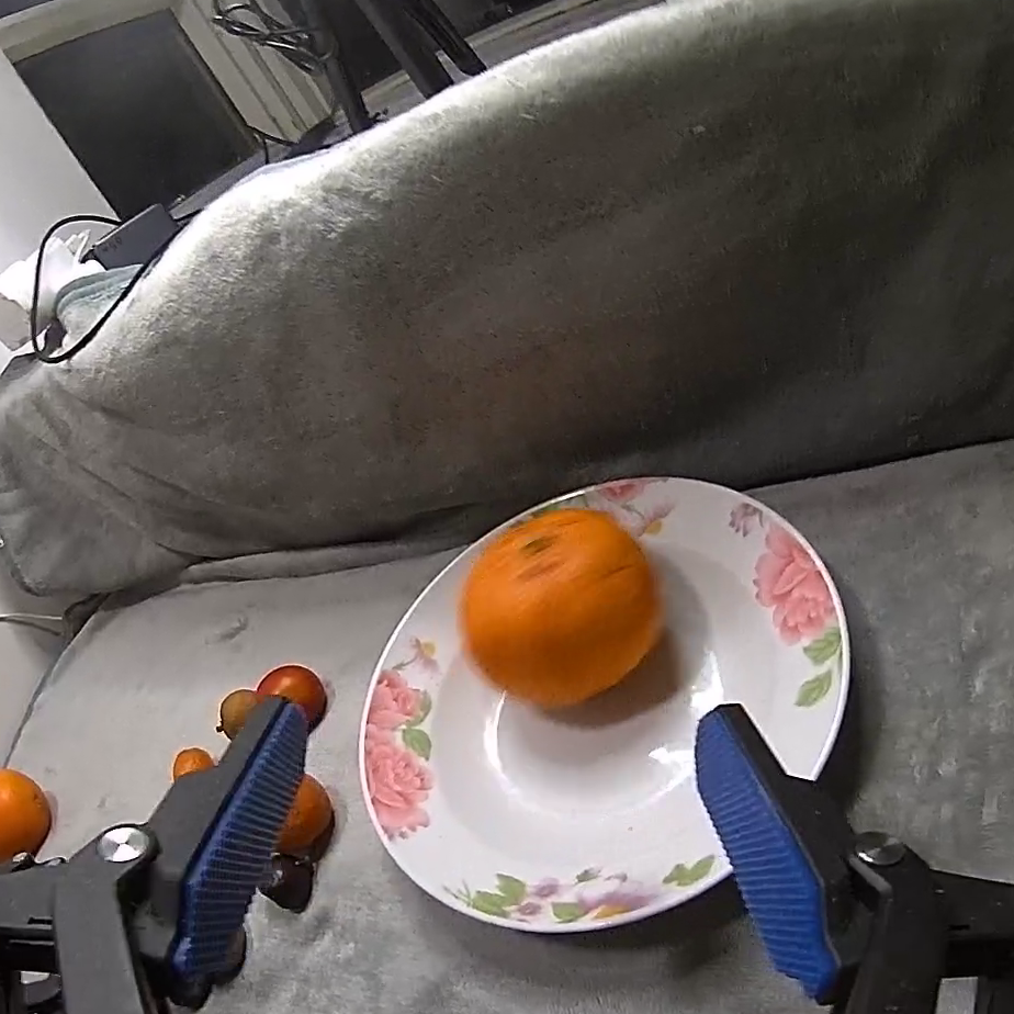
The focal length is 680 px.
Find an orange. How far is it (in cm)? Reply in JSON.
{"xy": [560, 607], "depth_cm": 20.9}
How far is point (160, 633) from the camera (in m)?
0.440
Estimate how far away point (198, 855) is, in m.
0.073
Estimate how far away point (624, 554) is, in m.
0.219
